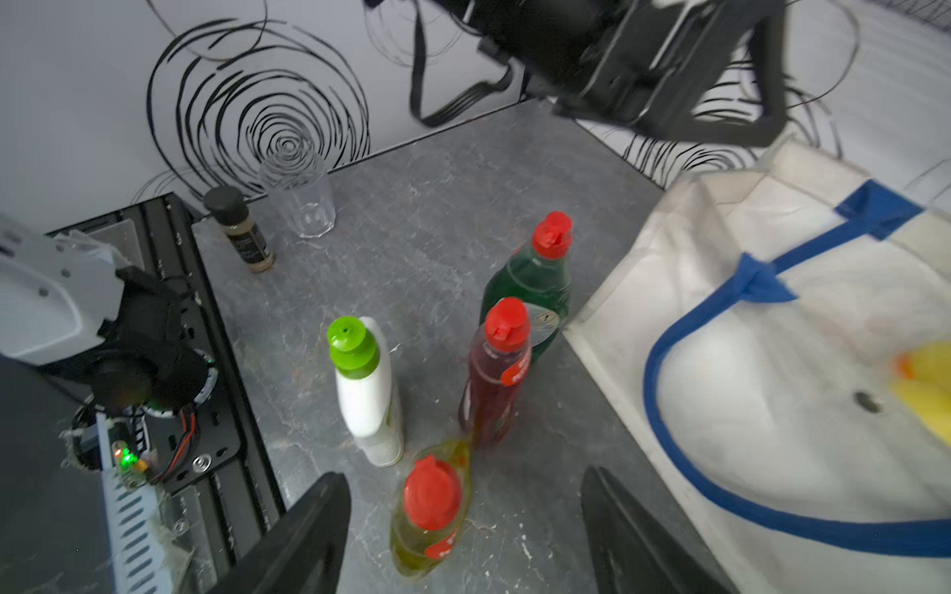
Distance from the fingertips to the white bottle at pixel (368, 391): 149 mm.
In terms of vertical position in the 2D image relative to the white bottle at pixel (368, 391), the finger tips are further down.
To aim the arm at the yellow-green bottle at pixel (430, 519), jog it 18 mm left and 72 mm down.
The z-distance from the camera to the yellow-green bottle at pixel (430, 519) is 159 mm.
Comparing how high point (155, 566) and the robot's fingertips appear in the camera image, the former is lower.
